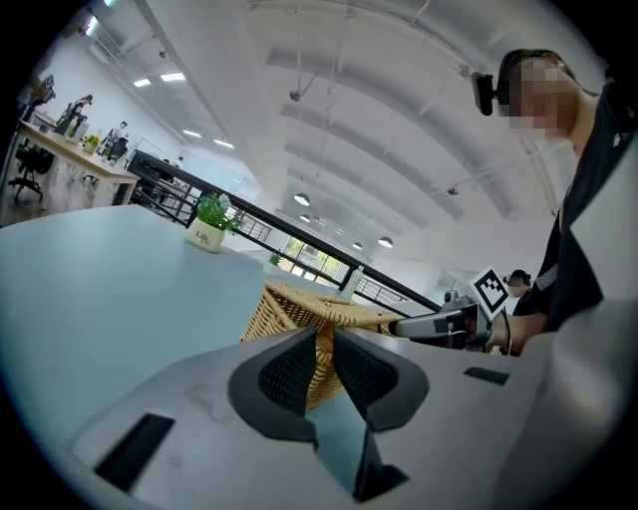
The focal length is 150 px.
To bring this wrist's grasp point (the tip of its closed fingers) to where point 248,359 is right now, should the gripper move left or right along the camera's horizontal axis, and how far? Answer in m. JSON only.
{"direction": "left", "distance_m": 0.044}

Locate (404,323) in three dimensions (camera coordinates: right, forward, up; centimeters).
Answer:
(11.7, 18.9, -10.1)

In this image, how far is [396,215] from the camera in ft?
16.186

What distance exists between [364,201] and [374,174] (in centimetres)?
146.2

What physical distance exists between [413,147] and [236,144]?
3.831 m

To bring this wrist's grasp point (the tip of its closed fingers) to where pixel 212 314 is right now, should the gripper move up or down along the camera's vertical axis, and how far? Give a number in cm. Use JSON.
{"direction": "down", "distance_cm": 4.0}

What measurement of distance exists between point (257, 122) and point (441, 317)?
14.080 feet

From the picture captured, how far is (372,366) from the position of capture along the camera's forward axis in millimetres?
66

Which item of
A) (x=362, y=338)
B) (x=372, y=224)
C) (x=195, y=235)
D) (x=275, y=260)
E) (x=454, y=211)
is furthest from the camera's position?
(x=372, y=224)

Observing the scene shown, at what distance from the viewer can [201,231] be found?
385 millimetres

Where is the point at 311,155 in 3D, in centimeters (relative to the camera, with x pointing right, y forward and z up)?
(-33.9, 422.4, 303.2)

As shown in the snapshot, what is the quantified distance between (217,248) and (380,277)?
3.598 feet

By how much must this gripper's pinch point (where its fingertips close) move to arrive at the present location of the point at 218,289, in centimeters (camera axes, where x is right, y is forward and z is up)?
(-21.7, 15.6, -2.1)

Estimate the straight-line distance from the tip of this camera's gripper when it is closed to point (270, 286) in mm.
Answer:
96

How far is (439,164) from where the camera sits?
7.904 ft

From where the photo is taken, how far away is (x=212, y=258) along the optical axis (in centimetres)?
38.5

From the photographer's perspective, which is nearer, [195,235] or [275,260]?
[195,235]

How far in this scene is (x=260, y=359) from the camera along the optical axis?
63 millimetres

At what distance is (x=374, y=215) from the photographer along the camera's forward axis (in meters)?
5.680

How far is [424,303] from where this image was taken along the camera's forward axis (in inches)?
47.81

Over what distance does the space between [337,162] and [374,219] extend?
282.1 centimetres

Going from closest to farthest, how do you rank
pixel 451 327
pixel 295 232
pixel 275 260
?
pixel 451 327
pixel 275 260
pixel 295 232

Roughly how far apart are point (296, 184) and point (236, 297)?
20.880 ft

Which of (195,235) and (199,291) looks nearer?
(199,291)

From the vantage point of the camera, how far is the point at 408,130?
2159mm

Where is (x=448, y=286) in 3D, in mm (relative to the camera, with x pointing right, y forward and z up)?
(4144, 4074, -1110)

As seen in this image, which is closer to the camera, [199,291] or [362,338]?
[362,338]
